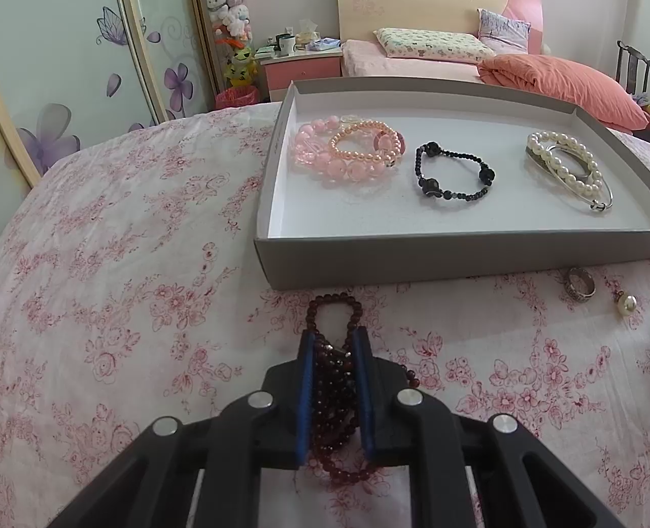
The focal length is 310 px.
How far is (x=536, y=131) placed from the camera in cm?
24.4

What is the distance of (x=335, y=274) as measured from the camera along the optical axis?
13.7 centimetres

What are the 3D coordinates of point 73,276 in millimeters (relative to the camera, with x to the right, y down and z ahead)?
(-178, 9, 167)

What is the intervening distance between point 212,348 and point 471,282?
0.127 meters

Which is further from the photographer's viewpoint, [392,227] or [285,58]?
[285,58]

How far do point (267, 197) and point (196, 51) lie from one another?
2017mm

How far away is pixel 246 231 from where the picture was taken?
176 mm

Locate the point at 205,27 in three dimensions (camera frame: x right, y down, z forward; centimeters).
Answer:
(-76.3, -148.0, 142.6)

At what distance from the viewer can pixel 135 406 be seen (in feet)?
0.370

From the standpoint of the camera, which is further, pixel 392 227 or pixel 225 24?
pixel 225 24

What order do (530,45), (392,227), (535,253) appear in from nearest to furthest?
(535,253) → (392,227) → (530,45)

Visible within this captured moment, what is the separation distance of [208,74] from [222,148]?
2.010 meters

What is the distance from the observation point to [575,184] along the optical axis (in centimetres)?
17.2

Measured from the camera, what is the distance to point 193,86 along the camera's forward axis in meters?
1.519

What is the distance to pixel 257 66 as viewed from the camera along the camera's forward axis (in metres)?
1.584

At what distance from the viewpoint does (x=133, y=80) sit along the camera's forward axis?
959 mm

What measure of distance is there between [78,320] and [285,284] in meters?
0.134
